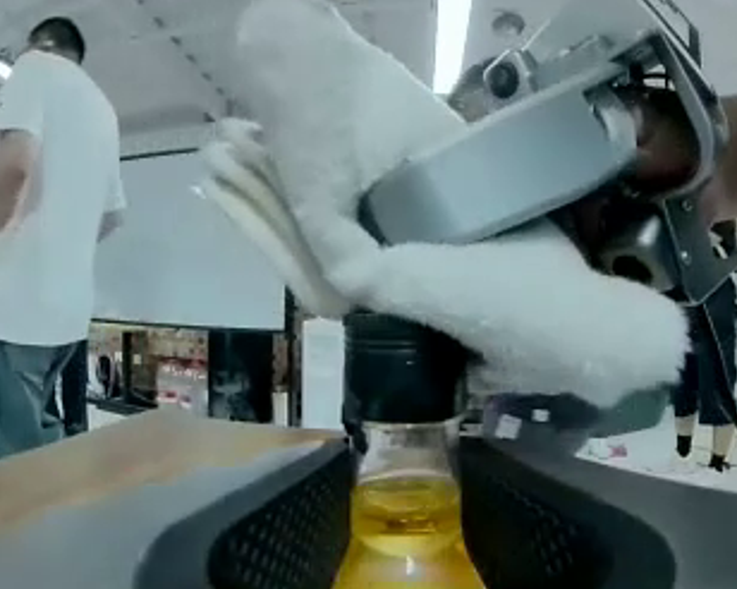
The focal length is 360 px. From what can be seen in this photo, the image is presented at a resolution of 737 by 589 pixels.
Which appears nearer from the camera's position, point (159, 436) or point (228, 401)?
point (159, 436)

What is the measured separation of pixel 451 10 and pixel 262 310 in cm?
178.7

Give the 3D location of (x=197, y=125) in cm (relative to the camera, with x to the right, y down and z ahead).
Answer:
(-176.6, -168.1, 331.5)

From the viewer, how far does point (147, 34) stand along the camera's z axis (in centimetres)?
199.9

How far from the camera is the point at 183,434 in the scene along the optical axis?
0.498m

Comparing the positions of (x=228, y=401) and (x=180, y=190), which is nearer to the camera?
(x=180, y=190)

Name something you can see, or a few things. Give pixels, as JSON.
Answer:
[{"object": "cloth", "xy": [443, 293]}]

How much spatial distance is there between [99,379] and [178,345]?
3.276 ft

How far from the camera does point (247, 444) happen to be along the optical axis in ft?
1.606

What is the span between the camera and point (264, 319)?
157.7cm

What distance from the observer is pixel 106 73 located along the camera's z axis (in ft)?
8.419

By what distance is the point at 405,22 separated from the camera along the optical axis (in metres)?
2.181

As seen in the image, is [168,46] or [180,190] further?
[168,46]

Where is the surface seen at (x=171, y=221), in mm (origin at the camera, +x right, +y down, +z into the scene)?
(-981, -349, 1676)

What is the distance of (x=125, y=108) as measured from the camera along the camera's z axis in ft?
10.503

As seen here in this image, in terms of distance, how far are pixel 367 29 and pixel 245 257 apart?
1.955m

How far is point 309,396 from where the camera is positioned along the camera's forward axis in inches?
101.70

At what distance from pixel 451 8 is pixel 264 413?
9.430 feet
